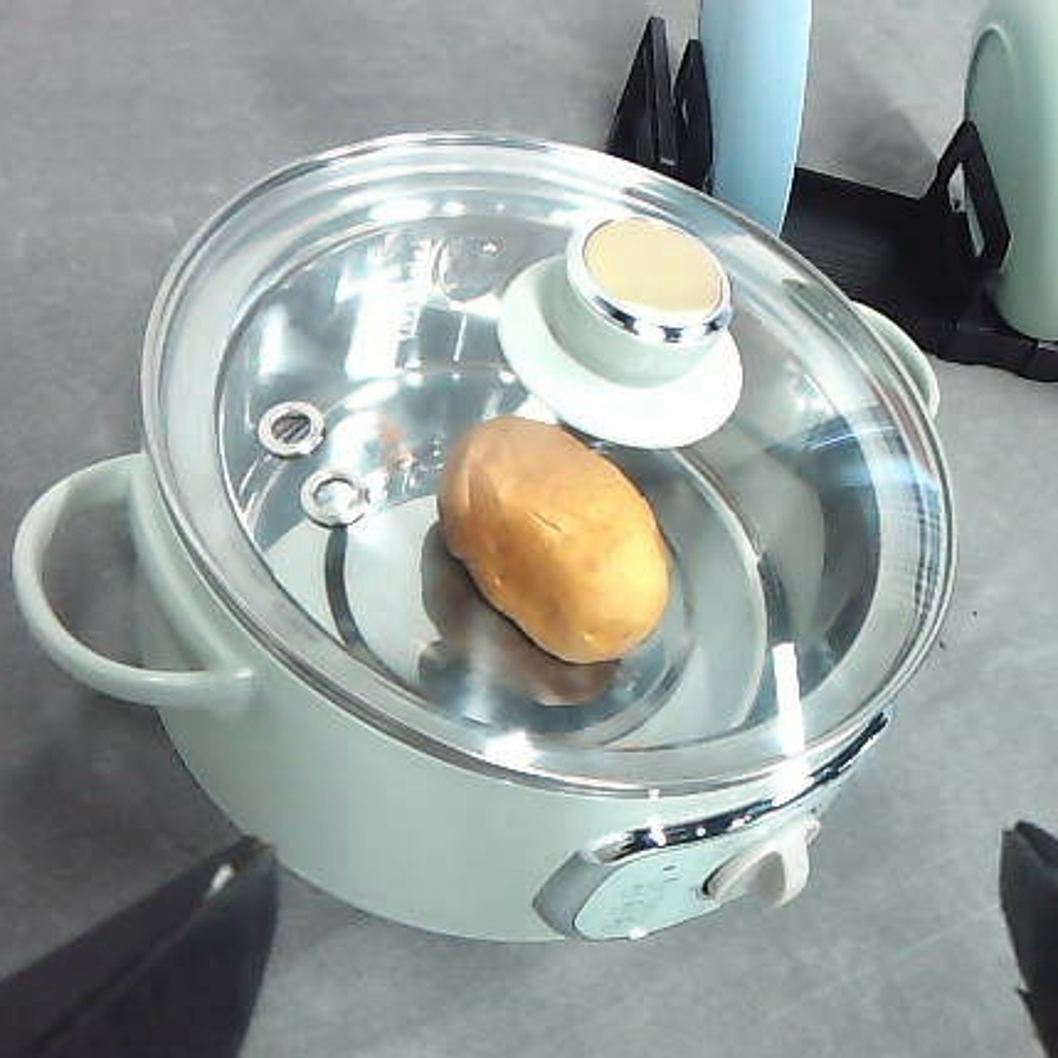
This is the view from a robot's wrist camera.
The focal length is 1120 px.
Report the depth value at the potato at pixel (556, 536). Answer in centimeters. About 35.9 cm.
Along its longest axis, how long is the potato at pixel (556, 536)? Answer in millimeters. About 90 mm.
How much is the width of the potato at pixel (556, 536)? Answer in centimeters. About 6.2 cm.
